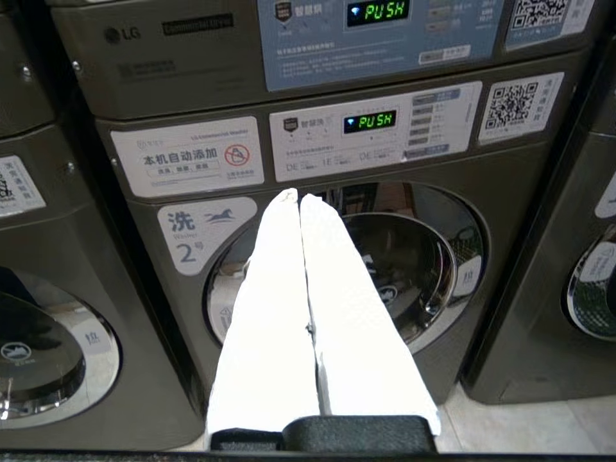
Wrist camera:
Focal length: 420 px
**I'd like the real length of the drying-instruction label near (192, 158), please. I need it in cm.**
18.8

